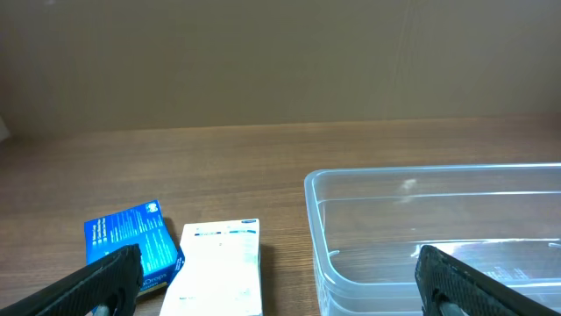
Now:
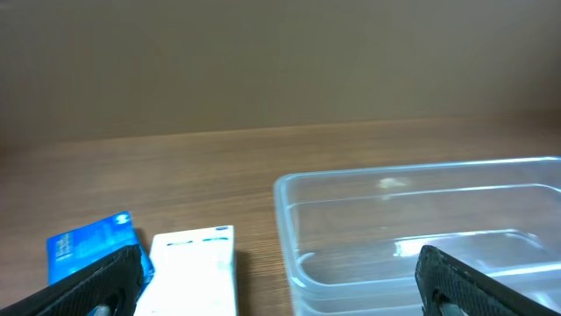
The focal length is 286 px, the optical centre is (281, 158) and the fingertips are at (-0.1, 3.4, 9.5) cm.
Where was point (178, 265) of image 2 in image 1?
[206, 255]
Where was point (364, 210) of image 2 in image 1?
[392, 210]
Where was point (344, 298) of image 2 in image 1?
[377, 298]
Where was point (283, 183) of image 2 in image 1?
[312, 179]
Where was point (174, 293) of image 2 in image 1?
[202, 282]
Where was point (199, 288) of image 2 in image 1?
[226, 278]
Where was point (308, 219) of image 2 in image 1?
[336, 216]
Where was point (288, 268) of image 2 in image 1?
[317, 264]
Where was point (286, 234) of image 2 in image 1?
[315, 231]
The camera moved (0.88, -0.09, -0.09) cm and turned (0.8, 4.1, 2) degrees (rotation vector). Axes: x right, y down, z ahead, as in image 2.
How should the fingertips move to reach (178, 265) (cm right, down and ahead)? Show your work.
Same point in image 1: (206, 255)
Lens distortion: small
Corrected for the turn = (206, 255) rotated by (-0.8, -4.1, -2) degrees = (187, 265)
Shift in x = 187 − 178 = 9 px, too small to triangulate
Depth by eye ≈ 25.7 cm
Right of the camera ≈ -9.4 cm
Down from the camera ≈ 9.7 cm
From the fingertips = (right, down, depth) − fingertips = (-9.4, 9.7, 25.7) − (-0.1, 3.4, 9.5) = (-9.3, 6.3, 16.2) cm
Would the fingertips close on that exact spot? no
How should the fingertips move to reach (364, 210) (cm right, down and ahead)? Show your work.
Same point in image 1: (392, 210)
Lens distortion: small
Corrected for the turn = (392, 210) rotated by (-0.8, -4.1, -2) degrees = (371, 209)
Shift in x = 371 − 364 = 7 px, too small to triangulate
Depth by eye ≈ 33.1 cm
Right of the camera = (x − centre x) × depth / focal length = (364 − 281) × 33.1 / 286 = 9.6 cm
Down from the camera = (y − centre y) × depth / focal length = (210 − 158) × 33.1 / 286 = 6.0 cm
From the fingertips = (right, down, depth) − fingertips = (9.6, 6.0, 33.1) − (-0.1, 3.4, 9.5) = (9.7, 2.6, 23.6) cm
Would the fingertips close on that exact spot? no
